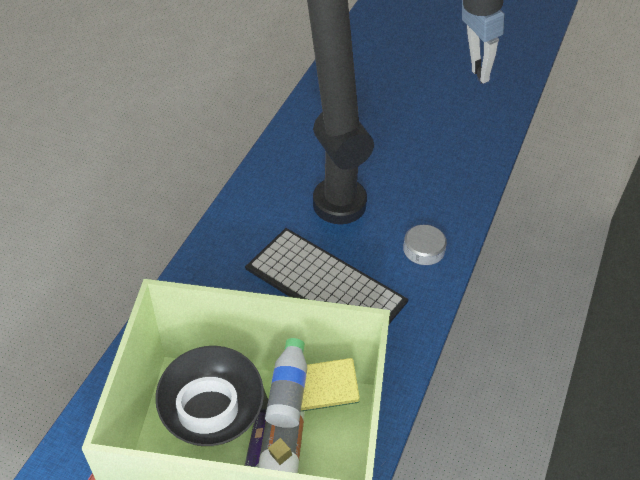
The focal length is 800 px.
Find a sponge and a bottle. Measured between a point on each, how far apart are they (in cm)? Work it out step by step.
Sponge: at (330, 385), depth ≈ 124.2 cm
Bottle: at (287, 386), depth ≈ 118.6 cm
Offset across the image ≈ 6.5 cm
Depth offset = 124.2 − 118.6 = 5.6 cm
Straight-line distance = √(offset across the image² + depth offset²) = √(6.5² + 5.6²) = 8.6 cm
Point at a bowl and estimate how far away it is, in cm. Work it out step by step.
Pixel: (210, 400)
Edge pixels: (171, 433), (247, 358)
Span in the image = √((247 − 171)² + (433 − 358)²) = 107 px
Actual span ≈ 15.9 cm
Distance = focal length × actual span / span in the image = 800 × 15.9 / 107 = 118.9 cm
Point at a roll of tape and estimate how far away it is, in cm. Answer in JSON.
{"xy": [208, 422], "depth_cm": 116.7}
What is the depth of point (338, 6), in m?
1.286
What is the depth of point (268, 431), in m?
1.223
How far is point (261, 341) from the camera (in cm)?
136.7
